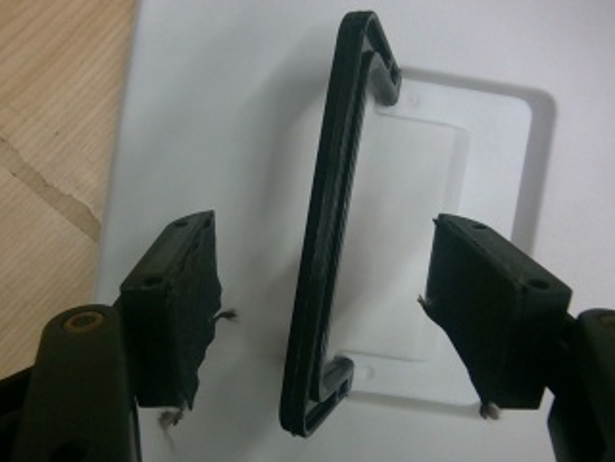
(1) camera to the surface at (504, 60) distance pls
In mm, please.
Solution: around 156 mm
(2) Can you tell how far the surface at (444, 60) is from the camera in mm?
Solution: around 153 mm
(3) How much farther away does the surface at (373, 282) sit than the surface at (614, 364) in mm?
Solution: around 91 mm
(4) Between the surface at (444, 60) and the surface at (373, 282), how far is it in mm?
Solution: around 84 mm
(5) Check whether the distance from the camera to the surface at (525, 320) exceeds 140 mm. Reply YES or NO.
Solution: NO
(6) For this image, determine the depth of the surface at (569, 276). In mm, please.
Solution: around 158 mm
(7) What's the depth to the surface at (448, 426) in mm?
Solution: around 152 mm
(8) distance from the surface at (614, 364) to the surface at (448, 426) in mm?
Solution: around 103 mm
